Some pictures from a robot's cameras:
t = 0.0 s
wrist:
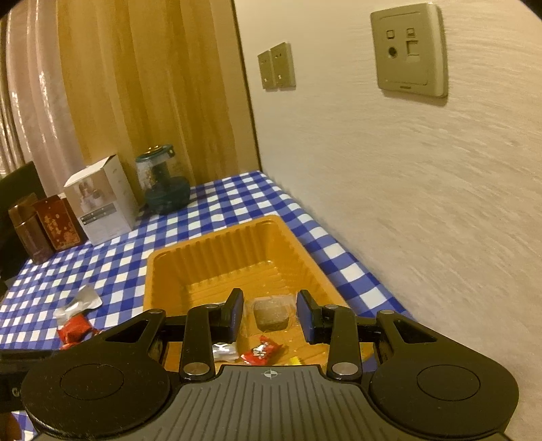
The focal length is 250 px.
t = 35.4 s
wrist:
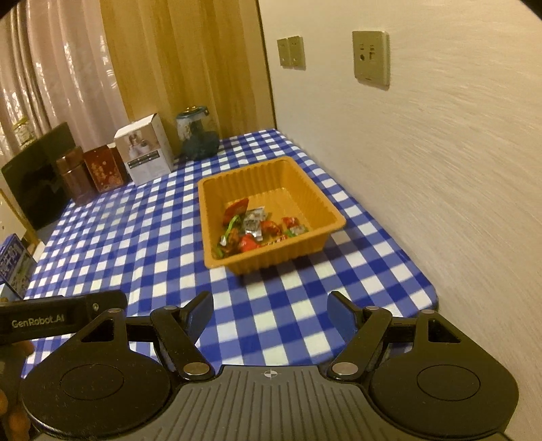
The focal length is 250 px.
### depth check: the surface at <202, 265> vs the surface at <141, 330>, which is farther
the surface at <202, 265>

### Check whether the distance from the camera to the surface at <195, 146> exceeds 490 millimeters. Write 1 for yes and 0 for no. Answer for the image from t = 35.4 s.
1

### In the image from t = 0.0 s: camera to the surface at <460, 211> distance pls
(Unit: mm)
172 millimeters

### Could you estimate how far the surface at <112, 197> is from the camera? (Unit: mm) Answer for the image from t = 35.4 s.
706 millimeters

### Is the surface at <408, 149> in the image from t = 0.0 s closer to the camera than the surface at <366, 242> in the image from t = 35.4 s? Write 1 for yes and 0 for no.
1

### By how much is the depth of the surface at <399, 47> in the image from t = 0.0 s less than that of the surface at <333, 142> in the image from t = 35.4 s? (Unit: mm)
368 millimeters

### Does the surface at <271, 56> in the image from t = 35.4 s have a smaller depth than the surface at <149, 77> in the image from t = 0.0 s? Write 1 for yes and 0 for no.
0

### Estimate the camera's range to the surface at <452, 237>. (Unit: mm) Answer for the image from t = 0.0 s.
189 millimeters

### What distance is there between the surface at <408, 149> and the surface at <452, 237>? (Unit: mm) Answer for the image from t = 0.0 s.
94 millimeters

